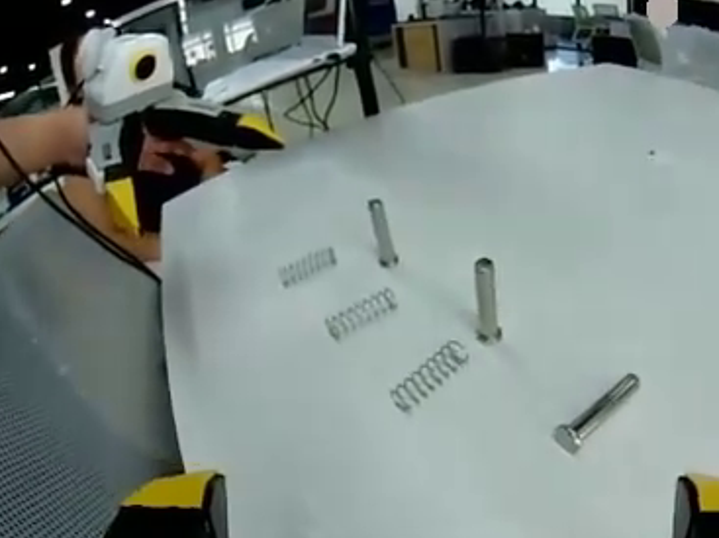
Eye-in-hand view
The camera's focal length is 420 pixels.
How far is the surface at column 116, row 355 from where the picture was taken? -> ~31.3cm
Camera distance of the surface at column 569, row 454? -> ~17.4cm
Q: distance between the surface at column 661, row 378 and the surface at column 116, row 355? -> ~40.9cm
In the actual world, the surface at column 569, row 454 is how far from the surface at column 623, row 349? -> ~8.5cm
